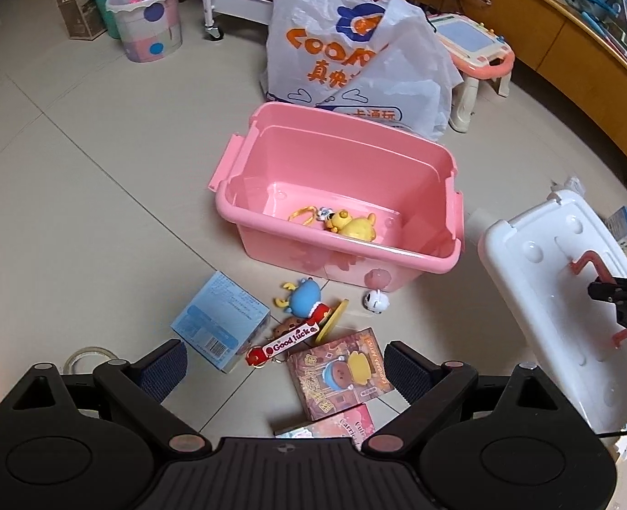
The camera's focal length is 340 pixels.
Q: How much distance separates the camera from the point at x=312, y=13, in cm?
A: 45.3 cm
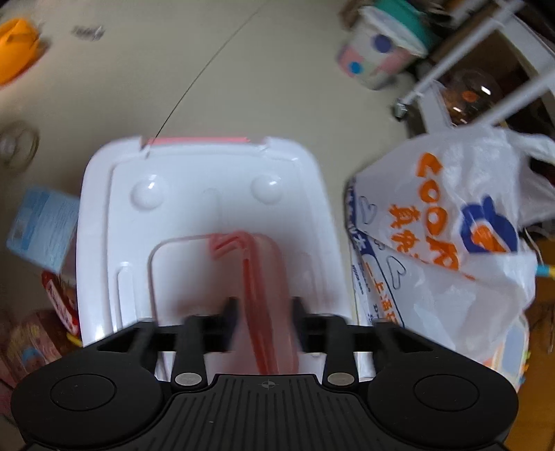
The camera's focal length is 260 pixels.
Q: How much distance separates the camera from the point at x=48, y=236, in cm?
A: 20.0 cm
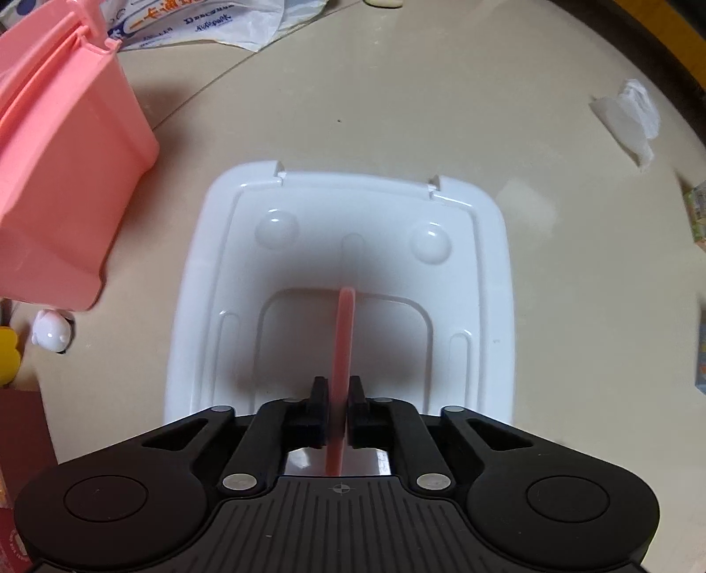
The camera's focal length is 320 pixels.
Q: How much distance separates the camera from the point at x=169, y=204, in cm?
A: 20.2 cm
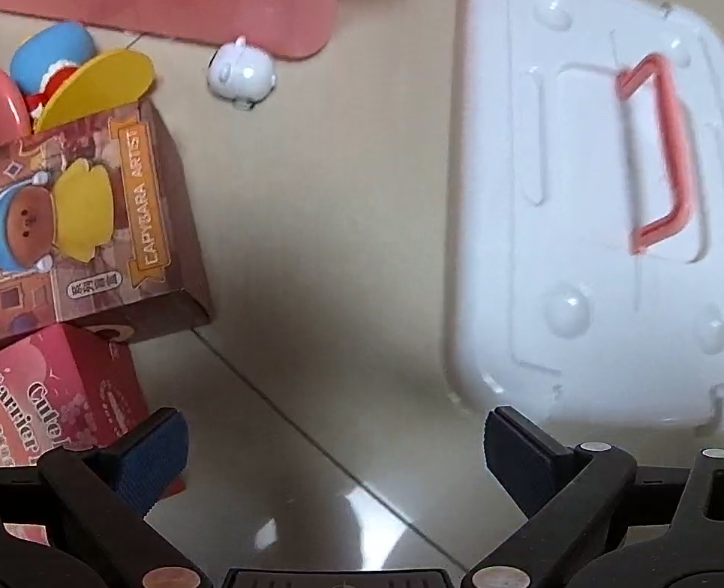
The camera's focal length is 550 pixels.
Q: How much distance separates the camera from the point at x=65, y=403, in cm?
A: 16.4 cm
